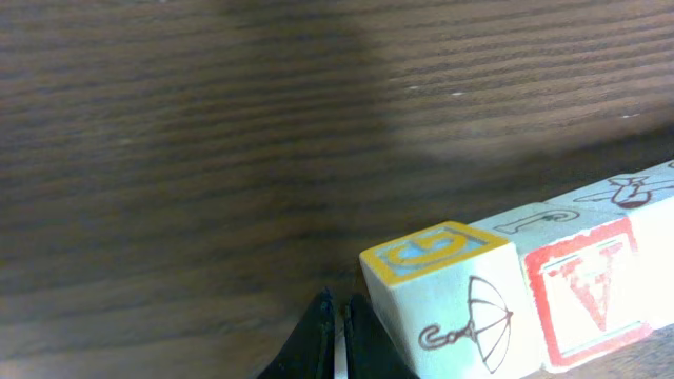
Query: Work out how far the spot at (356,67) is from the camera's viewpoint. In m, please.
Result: 0.095 m.
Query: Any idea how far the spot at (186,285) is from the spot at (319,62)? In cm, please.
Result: I get 7.0 cm.
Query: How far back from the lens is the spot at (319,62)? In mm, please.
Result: Maybe 93 mm.
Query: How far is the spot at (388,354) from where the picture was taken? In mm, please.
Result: 61 mm from the camera.
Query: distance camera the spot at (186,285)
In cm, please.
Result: The spot at (186,285) sits about 9.1 cm away.
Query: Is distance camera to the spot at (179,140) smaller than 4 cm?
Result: No.
